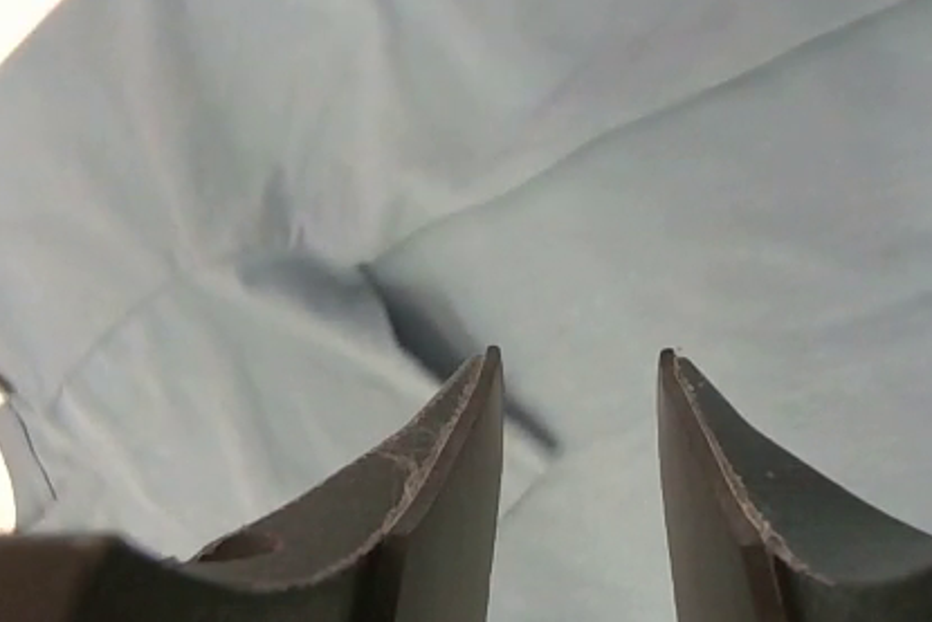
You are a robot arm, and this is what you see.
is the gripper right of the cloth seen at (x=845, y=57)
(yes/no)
no

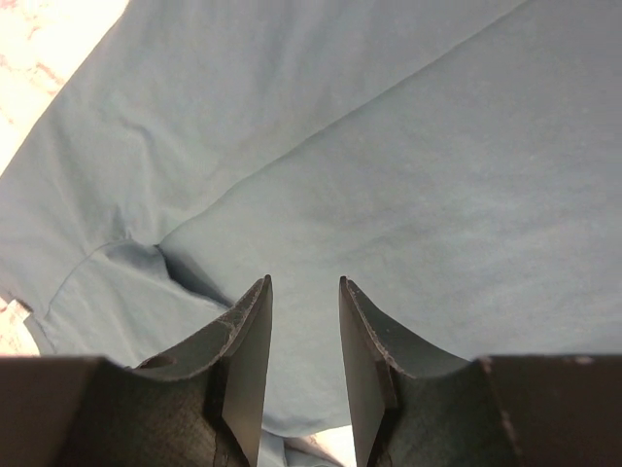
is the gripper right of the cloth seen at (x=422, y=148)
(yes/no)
no

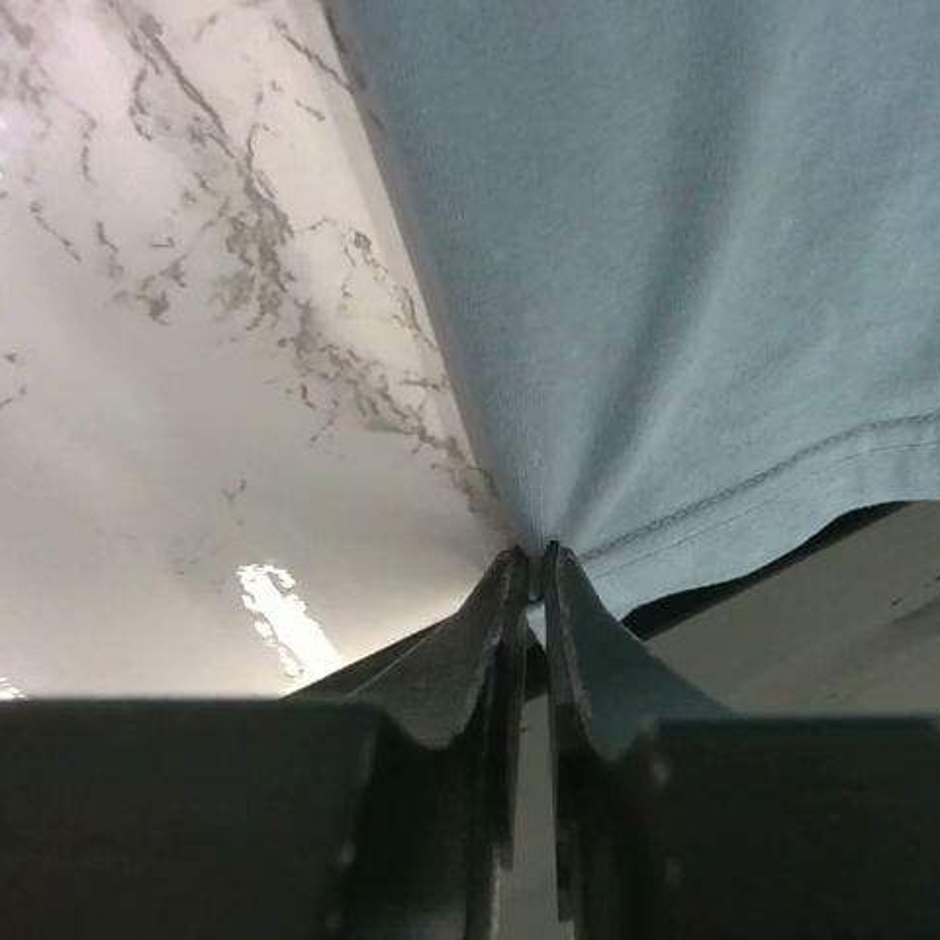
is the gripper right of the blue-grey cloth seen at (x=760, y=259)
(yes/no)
no

